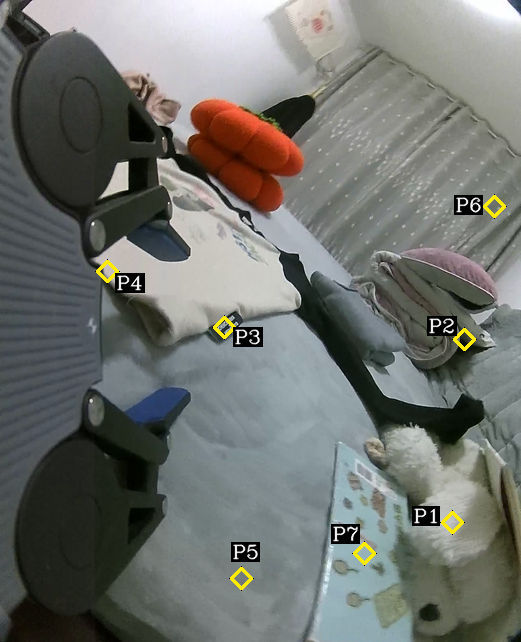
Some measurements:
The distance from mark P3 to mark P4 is 92 millimeters.
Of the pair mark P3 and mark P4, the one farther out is mark P3.
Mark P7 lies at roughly 130 millimeters from the camera.
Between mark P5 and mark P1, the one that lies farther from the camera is mark P1.
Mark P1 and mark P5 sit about 144 millimeters from each other.
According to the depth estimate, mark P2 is 930 millimeters from the camera.
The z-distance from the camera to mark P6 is 1713 millimeters.
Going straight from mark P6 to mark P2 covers 1751 millimeters.
